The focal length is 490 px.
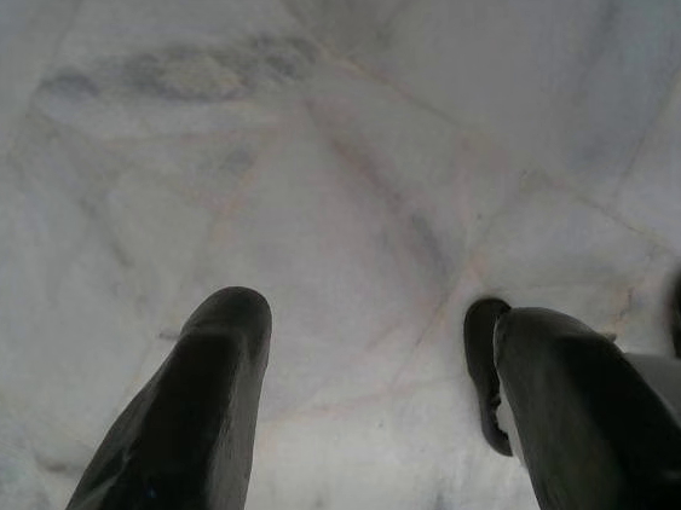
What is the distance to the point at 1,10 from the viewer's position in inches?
28.53

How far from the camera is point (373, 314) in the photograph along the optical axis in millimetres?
652

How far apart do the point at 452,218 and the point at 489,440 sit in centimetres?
29.0

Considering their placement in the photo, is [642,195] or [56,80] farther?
[56,80]

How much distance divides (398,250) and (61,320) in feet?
1.589

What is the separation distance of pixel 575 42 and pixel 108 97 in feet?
2.048

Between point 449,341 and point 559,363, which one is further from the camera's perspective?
point 449,341

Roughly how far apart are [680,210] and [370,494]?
53.7 cm

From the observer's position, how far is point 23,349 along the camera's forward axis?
0.697 metres

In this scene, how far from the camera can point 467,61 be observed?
63.5cm

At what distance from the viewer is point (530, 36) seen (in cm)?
62.8

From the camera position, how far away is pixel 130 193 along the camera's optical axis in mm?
681

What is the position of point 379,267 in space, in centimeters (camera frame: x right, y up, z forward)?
(5.3, -1.7, 64.9)

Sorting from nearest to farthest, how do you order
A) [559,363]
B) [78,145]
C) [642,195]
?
1. [559,363]
2. [642,195]
3. [78,145]

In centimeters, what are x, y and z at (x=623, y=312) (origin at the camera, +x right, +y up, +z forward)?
(36.0, -7.3, 61.6)

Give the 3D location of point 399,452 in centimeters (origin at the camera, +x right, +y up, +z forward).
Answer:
(8.0, -26.0, 64.0)

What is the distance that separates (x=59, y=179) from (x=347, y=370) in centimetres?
48.4

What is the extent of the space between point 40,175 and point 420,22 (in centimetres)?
56.5

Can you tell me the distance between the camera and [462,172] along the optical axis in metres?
0.635

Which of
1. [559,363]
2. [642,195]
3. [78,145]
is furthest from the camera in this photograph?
[78,145]

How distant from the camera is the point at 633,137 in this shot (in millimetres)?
616

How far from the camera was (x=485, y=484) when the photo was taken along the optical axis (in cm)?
63.0

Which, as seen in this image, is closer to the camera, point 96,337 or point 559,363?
point 559,363
